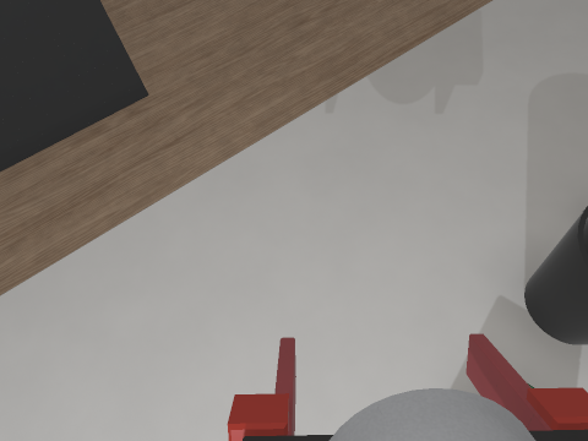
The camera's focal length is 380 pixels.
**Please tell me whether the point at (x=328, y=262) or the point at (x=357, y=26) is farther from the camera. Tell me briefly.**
Looks like the point at (x=357, y=26).

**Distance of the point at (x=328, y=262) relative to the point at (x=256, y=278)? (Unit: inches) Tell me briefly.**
I'd say 2.3 inches.

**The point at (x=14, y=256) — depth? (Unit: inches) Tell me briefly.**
Roughly 46.0 inches.

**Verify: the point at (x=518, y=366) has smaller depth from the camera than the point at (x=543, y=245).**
Yes

